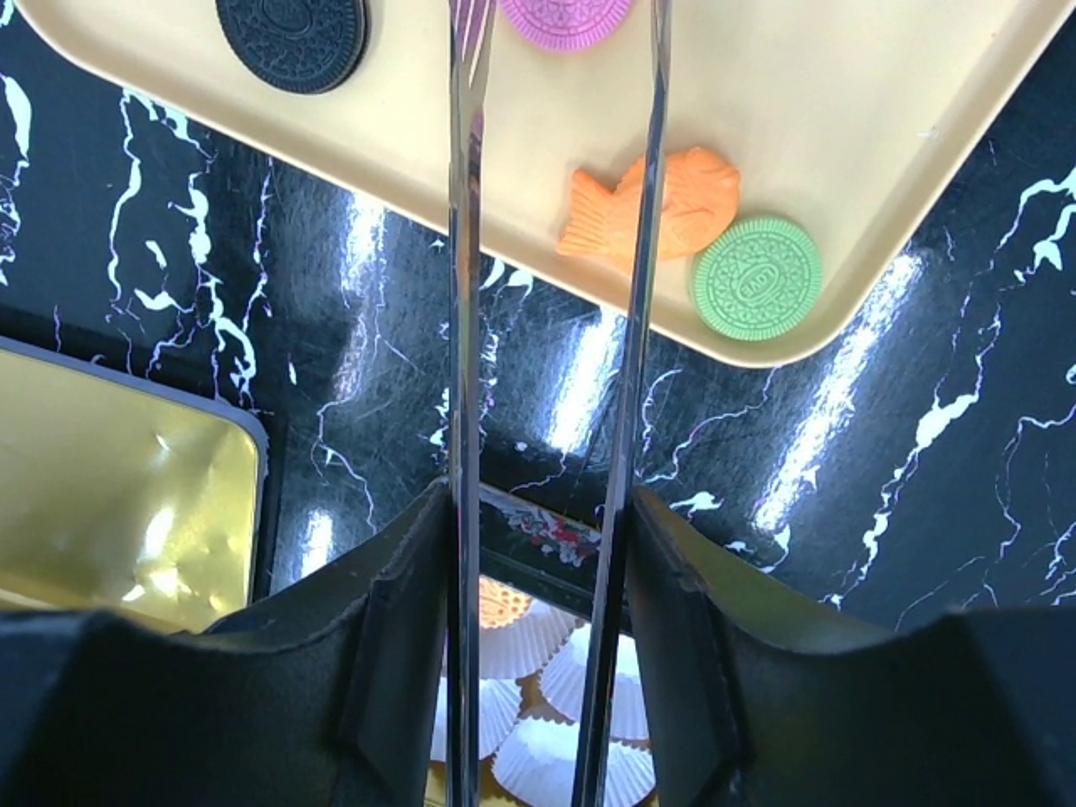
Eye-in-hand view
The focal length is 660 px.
Q: To grasp the green disc at 757,284, what opening width is needed? No need to be exact.
A: 4cm
Q: how far away is the black disc at 300,46 from the camera in this shot
No need to be exact.
A: 21cm
Q: Depth to the paper cup at 565,673, please. No need to be exact.
A: 31cm
